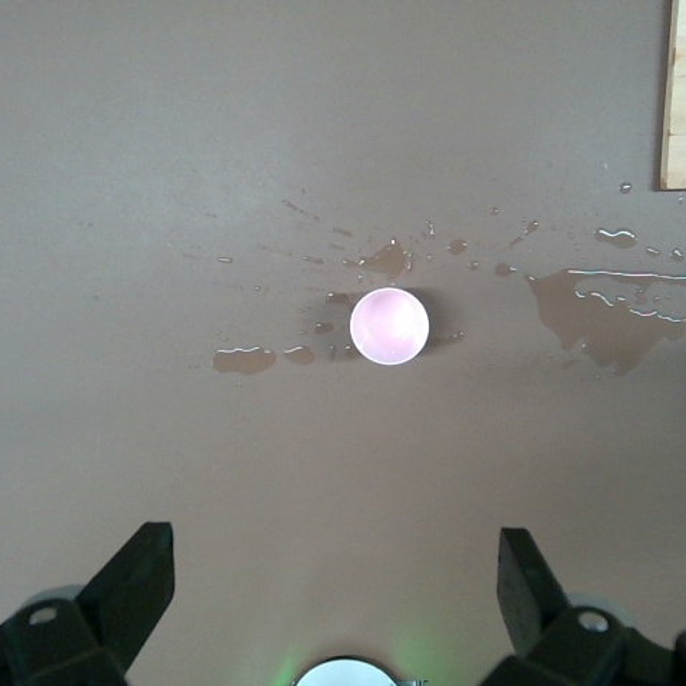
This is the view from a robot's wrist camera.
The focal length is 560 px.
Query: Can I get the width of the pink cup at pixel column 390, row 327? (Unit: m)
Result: 0.077 m
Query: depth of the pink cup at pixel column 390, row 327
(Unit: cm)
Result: 58.2 cm
